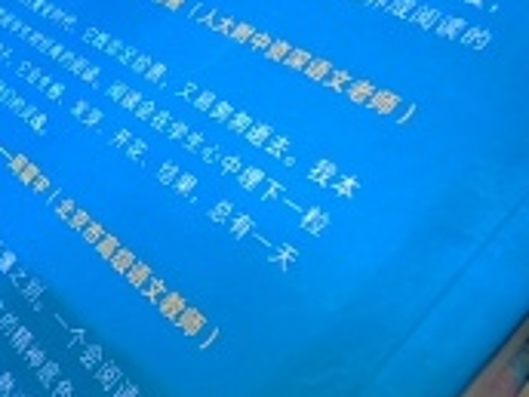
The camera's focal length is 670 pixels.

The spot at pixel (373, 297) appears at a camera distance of 7.4cm.
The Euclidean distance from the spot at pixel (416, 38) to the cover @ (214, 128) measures 2.9cm.
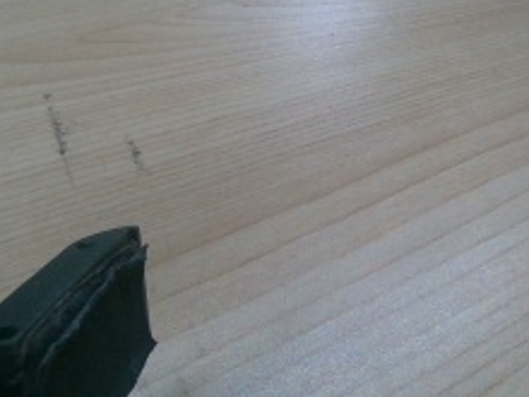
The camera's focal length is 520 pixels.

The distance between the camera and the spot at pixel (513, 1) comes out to 23.5cm.
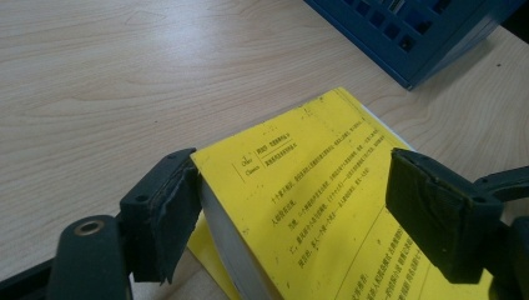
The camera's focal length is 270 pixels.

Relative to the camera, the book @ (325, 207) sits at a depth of 10.6cm.
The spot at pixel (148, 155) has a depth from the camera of 14.0cm.
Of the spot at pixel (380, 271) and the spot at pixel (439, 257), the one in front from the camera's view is the spot at pixel (439, 257).
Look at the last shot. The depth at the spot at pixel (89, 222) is 6.2cm.
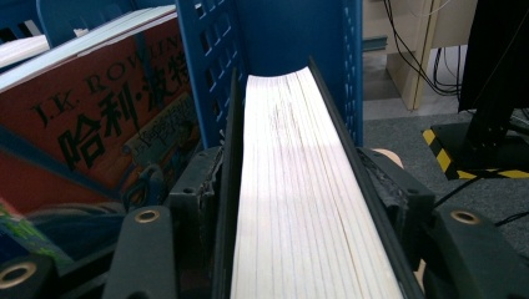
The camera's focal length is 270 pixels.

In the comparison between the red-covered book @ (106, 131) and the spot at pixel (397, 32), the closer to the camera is the red-covered book @ (106, 131).
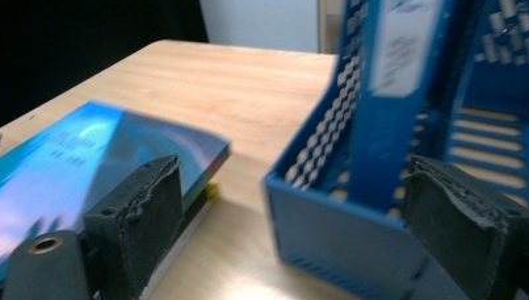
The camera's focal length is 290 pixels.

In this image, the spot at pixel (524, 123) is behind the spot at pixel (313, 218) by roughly 12.4cm.
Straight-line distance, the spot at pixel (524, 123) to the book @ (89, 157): 39.8cm.
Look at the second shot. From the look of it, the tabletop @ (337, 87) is 19.6cm from the camera.
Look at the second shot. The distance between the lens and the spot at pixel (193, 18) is 21.6cm.
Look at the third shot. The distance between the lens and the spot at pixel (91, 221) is 6.2cm.
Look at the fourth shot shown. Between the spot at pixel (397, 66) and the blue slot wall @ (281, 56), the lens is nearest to the blue slot wall @ (281, 56).
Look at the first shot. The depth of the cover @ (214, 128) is 9.4cm.
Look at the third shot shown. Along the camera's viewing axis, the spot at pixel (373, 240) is 10.3cm out.
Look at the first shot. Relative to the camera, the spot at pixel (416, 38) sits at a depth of 9.0cm.
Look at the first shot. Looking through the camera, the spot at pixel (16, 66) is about 11.9cm away.
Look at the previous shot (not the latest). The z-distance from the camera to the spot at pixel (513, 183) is 100.3cm.
